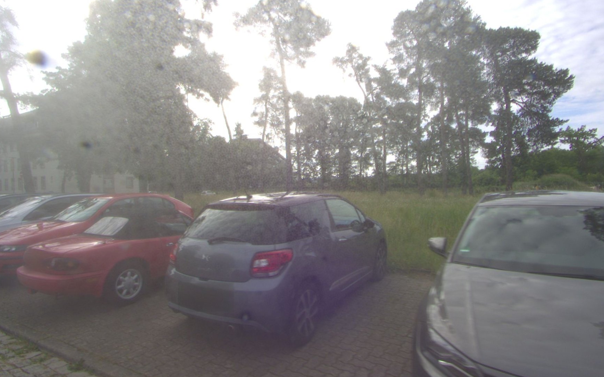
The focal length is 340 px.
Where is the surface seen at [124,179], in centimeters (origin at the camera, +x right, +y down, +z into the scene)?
(-3454, -172, 6560)

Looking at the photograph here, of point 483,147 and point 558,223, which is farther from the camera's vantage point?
point 483,147

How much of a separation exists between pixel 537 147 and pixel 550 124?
2.80m

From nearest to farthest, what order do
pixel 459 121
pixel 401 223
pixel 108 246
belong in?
pixel 108 246
pixel 401 223
pixel 459 121

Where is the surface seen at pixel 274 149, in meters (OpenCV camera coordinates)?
(-5.03, -6.82, 61.67)

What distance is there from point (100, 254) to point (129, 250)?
37 cm

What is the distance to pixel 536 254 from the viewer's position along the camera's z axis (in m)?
3.37

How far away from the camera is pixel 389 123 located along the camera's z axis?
55734 mm

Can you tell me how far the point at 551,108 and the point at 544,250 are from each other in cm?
4364

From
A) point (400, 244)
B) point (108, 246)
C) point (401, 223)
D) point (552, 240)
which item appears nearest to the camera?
point (552, 240)

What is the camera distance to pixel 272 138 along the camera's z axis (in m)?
60.1

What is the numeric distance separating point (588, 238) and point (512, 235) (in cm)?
63

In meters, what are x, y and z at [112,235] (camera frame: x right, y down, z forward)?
(-2.71, 0.64, 4.81)

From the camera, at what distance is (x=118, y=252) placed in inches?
176

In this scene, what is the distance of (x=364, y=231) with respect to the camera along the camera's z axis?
4.86m

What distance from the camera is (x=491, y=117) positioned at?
43.0m

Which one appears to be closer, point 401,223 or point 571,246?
point 571,246

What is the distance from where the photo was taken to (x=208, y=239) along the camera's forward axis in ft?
11.0

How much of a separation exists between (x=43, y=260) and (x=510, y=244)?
17.7ft

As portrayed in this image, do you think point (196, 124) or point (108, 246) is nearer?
point (108, 246)

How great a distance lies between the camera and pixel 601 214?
2.69 metres

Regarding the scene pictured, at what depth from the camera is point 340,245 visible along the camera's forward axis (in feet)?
13.2

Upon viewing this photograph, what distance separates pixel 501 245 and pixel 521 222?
0.31 metres
